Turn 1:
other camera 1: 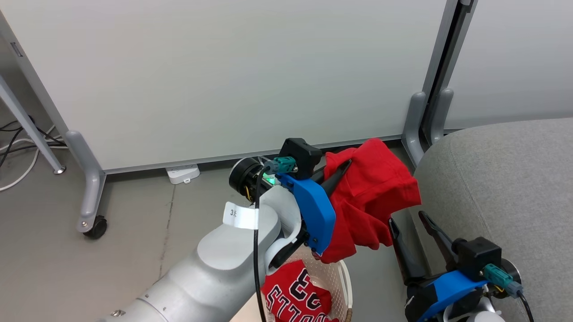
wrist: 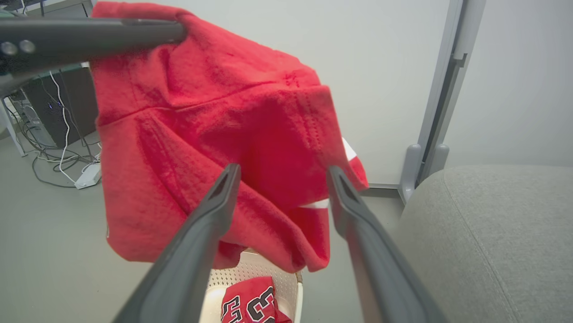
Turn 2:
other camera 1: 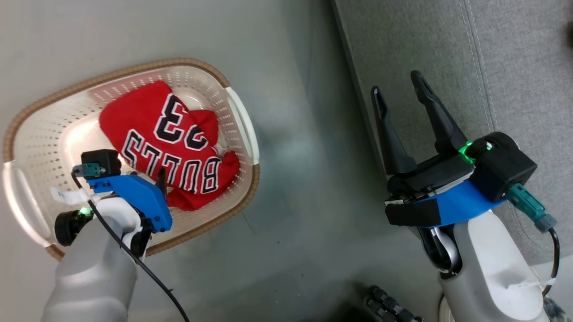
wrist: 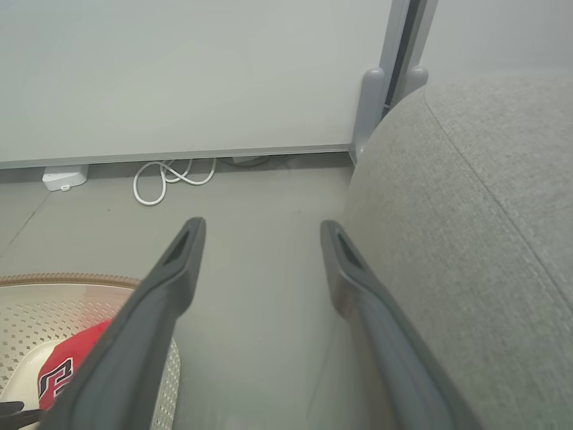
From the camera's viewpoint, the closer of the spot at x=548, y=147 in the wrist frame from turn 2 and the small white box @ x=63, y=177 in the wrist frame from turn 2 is the spot at x=548, y=147 in the wrist frame from turn 2.
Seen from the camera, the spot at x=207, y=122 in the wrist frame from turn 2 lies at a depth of 59.3 cm.
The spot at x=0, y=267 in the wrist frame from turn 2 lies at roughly 51.4 cm from the camera.
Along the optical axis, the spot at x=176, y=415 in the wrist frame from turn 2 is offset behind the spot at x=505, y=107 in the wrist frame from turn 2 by 15.8 cm.
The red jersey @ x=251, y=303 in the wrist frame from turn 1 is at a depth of 47.2 cm.
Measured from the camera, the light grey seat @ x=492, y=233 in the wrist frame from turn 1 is 27.0 cm away.
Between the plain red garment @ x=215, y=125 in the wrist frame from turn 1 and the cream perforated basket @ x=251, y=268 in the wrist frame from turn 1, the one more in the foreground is the plain red garment.
